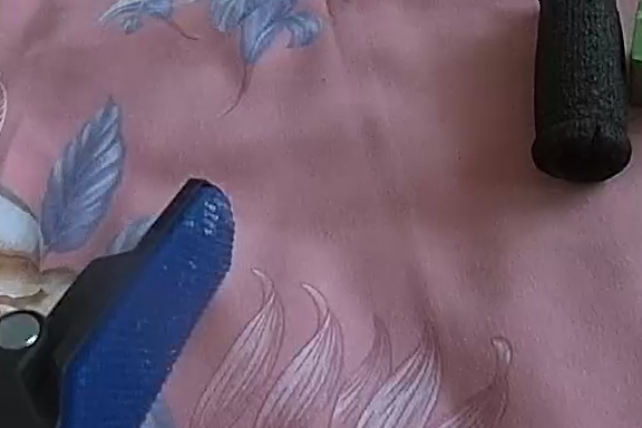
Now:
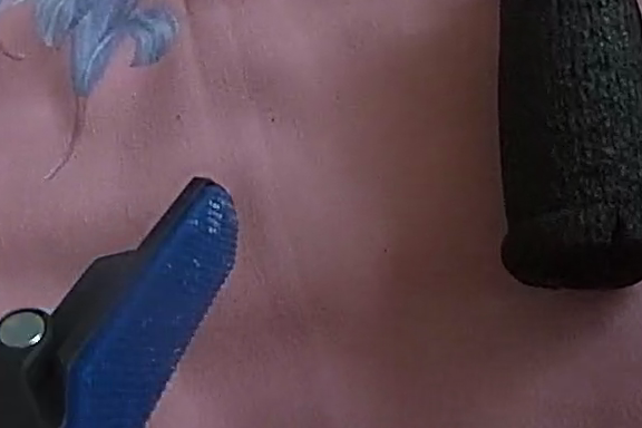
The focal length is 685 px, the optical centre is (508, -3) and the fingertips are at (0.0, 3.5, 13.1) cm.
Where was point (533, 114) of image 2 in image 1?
[553, 73]
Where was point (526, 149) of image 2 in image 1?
[549, 91]
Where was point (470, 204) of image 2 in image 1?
[514, 130]
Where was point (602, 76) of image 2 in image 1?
[593, 53]
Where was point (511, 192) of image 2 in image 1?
[539, 114]
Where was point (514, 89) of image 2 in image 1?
[544, 61]
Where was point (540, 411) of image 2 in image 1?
[548, 248]
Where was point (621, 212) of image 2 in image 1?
[598, 123]
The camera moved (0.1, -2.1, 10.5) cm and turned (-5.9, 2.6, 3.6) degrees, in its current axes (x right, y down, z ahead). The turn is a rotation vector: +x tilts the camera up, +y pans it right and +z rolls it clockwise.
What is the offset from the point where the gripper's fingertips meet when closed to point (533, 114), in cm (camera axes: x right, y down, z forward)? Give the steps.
Same point in image 1: (553, 73)
Lens distortion: small
With the camera's turn undone = (553, 73) rotated by (5.9, -2.6, -3.6) degrees = (524, 0)
Disparity in y = 0 − 114 = -114 px
Pixels from centre = 0 − (-3) = 3 px
Depth = (focal length × move down − pixels from centre × move ahead) / disparity = (685 × (-2.1) − 3 × 10.5) / (-114) = (-1438.5 − 31.5) / (-114) = -1470 / (-114) = 12.9 cm
Right of the camera = (x − centre x) × depth / focal length = (533 − 508) × 12.9 / 685 = 0.5 cm
Down from the camera = (y − centre y) × depth / focal length = (114 − (-3)) × 12.9 / 685 = 2.2 cm
Offset = (right, down, depth) − fingertips = (0.5, 2.2, 12.9) − (0.0, 3.5, 13.1) = (0.5, -1.3, -0.2) cm
Would the fingertips close on that exact spot? maybe
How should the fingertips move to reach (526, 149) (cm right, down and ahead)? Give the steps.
Same point in image 1: (549, 91)
Lens distortion: small
With the camera's turn undone = (549, 91) rotated by (5.9, -2.6, -3.6) degrees = (521, 18)
Disparity in y = 18 − 149 = -131 px
Pixels from centre = 18 − (-3) = 21 px
Depth = (focal length × move down − pixels from centre × move ahead) / disparity = (685 × (-2.1) − 21 × 10.5) / (-131) = (-1438.5 − 220.5) / (-131) = -1659 / (-131) = 12.7 cm
Right of the camera = (x − centre x) × depth / focal length = (526 − 508) × 12.7 / 685 = 0.3 cm
Down from the camera = (y − centre y) × depth / focal length = (149 − (-3)) × 12.7 / 685 = 2.8 cm
Offset = (right, down, depth) − fingertips = (0.3, 2.8, 12.7) − (0.0, 3.5, 13.1) = (0.3, -0.7, -0.4) cm
Would the fingertips close on that exact spot? yes
